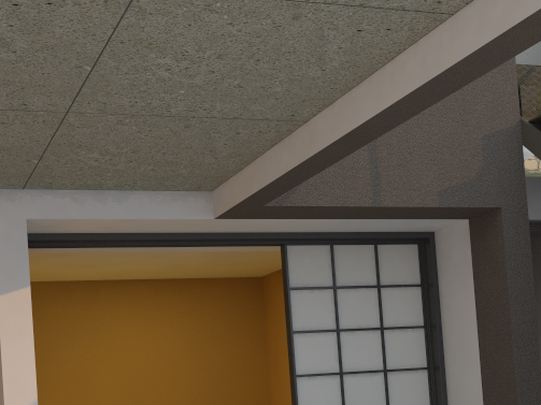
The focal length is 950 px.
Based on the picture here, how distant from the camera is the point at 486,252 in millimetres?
5499

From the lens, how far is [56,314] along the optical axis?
776 centimetres

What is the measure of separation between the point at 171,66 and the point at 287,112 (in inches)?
28.6

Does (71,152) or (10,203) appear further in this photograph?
(10,203)

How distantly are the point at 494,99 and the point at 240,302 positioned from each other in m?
3.55

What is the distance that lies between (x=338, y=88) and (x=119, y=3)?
1112mm

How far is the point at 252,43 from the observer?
3.14 meters

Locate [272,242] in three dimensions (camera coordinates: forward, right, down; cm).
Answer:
(565, 1, 23)

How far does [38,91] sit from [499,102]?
2.99 meters

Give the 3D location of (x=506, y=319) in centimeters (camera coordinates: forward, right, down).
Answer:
(530, 130, 65)

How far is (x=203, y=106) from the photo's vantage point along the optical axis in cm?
371

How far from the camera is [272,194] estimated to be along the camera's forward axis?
462 cm

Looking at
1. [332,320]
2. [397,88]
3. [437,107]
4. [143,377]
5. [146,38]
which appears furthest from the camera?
[143,377]

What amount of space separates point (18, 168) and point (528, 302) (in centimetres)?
285

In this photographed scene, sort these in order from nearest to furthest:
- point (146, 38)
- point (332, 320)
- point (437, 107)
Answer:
1. point (146, 38)
2. point (437, 107)
3. point (332, 320)

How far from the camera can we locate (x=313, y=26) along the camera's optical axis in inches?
120

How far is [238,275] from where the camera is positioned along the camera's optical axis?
835 centimetres

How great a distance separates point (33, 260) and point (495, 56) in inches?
177

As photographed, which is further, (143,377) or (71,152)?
(143,377)

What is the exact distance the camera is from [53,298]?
7.78m

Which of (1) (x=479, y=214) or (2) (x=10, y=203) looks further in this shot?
(1) (x=479, y=214)

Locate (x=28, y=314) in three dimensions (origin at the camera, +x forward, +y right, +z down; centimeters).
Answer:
(457, -118, 54)

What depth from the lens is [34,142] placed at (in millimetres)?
3958
